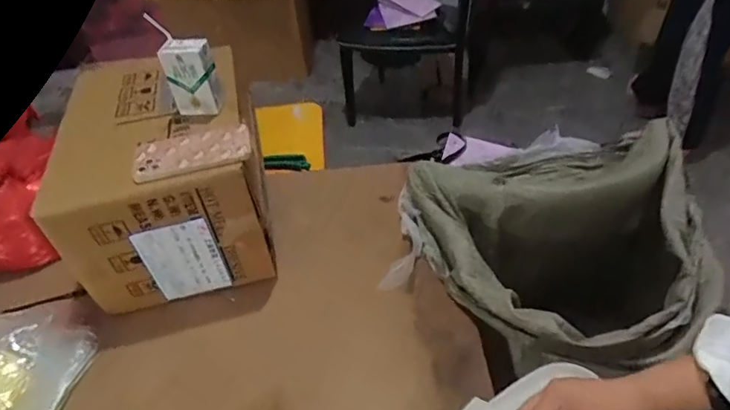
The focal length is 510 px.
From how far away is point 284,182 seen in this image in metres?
1.02

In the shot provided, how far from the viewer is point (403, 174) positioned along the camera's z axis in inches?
36.63

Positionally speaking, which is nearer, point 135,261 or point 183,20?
point 135,261

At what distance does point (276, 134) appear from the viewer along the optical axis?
1267 millimetres

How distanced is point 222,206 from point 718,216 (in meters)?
1.57

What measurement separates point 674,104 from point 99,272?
5.320 feet

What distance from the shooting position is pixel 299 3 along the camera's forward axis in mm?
2051

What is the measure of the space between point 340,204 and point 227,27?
4.499 ft

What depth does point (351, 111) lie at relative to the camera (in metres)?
2.02

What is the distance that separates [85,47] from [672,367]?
107.57 inches

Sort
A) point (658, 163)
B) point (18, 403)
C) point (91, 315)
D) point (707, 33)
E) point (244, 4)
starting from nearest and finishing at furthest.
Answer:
1. point (18, 403)
2. point (91, 315)
3. point (658, 163)
4. point (707, 33)
5. point (244, 4)

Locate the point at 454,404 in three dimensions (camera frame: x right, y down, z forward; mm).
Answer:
(117, 260, 658)

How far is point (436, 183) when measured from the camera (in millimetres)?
861

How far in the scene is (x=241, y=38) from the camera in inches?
81.31

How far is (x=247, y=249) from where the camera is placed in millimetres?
770

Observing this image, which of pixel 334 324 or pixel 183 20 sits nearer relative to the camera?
pixel 334 324

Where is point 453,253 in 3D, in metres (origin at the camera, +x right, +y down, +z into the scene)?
(0.135, 0.074, 0.771)

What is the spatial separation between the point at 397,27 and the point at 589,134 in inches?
38.80

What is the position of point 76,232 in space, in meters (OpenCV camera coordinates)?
(-0.383, 0.036, 0.669)

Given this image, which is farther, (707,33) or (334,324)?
(707,33)

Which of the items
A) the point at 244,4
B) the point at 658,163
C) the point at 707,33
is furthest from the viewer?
the point at 244,4

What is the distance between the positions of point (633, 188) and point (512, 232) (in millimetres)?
225

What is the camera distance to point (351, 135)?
6.357 ft
